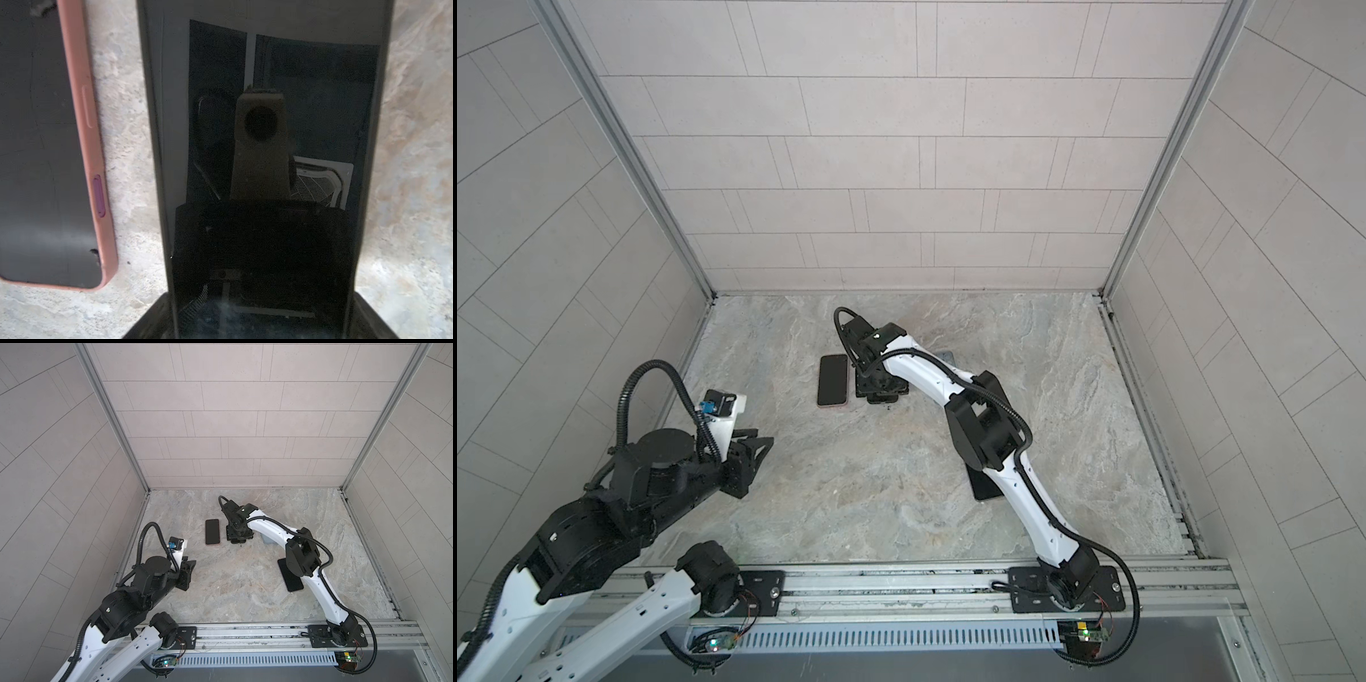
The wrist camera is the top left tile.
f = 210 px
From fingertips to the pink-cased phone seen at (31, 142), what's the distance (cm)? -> 12.6
